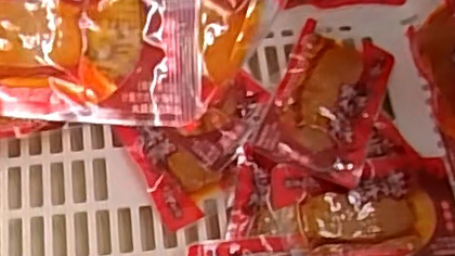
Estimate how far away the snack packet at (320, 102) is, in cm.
42.7
